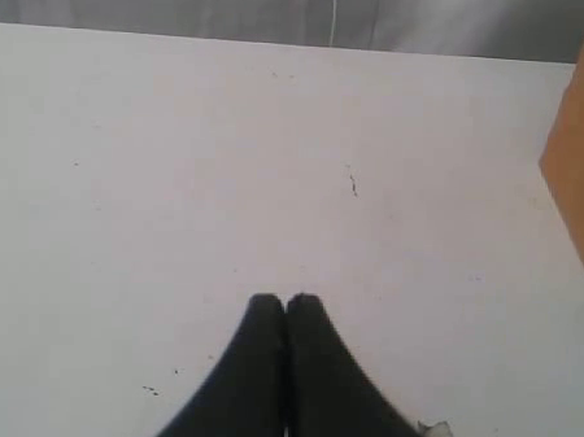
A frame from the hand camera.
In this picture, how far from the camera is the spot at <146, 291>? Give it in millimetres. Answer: 380 mm
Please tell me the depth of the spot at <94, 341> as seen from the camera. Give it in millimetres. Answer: 347 mm
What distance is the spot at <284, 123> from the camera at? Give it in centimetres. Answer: 55.5 cm
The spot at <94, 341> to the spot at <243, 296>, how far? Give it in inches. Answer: 3.4 in
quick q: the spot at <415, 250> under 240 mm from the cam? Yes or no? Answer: no
